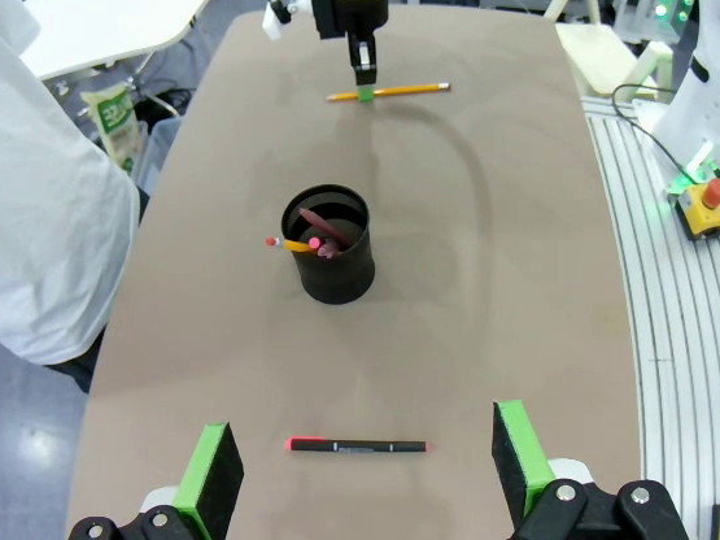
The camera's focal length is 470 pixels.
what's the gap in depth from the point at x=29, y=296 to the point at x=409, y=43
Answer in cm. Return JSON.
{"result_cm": 20.4}
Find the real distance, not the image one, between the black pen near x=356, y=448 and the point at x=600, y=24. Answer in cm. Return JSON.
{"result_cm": 127.7}
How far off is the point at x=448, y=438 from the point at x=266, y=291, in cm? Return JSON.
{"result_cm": 25.0}
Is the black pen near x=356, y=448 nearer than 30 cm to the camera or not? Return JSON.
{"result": false}
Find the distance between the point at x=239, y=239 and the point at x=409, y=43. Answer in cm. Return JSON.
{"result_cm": 43.9}
